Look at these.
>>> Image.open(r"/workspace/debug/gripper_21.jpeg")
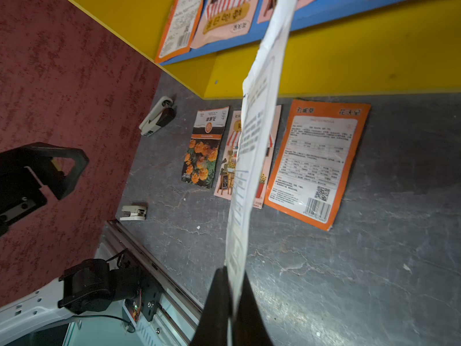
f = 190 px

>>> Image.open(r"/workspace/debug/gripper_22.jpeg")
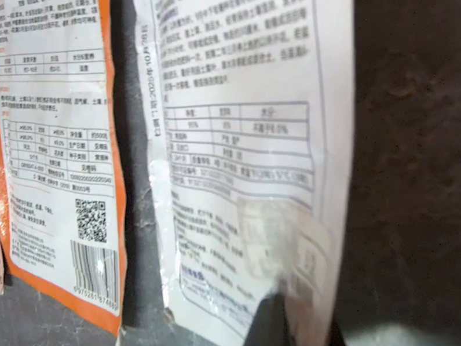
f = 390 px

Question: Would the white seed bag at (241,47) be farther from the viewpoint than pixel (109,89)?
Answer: No

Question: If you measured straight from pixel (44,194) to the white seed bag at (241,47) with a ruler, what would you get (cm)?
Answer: Roughly 13.8 cm

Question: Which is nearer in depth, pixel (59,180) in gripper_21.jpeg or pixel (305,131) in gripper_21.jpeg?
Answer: Pixel (59,180) in gripper_21.jpeg

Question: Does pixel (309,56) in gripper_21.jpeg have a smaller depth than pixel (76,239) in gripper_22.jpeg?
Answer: No

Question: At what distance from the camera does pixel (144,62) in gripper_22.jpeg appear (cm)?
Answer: Roughly 14.1 cm

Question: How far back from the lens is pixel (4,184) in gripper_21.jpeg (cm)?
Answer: Roughly 20.1 cm

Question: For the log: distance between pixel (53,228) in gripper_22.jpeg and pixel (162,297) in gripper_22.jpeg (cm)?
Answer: Roughly 6.8 cm

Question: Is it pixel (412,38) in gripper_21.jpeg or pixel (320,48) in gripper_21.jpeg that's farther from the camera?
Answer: Pixel (320,48) in gripper_21.jpeg

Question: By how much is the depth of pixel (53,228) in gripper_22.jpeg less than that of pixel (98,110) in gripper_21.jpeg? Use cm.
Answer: 43.7 cm

